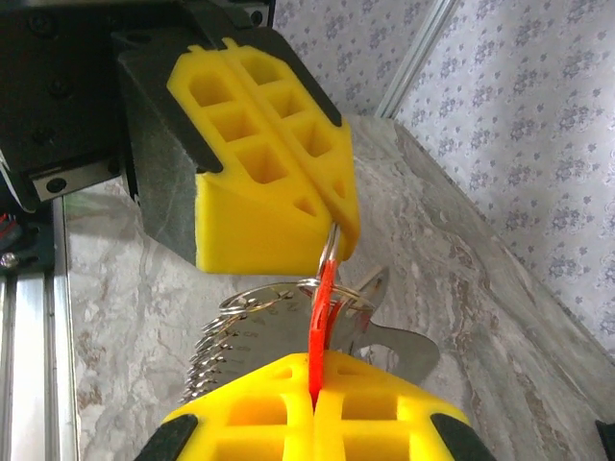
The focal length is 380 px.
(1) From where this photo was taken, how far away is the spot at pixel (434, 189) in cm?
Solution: Looks like 76.9 centimetres.
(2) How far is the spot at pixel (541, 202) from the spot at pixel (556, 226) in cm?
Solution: Approximately 5.1 centimetres.
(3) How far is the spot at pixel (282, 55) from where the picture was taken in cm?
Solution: It's 11.2 centimetres away.
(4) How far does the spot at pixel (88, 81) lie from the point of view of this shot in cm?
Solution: Close to 10.0 centimetres.
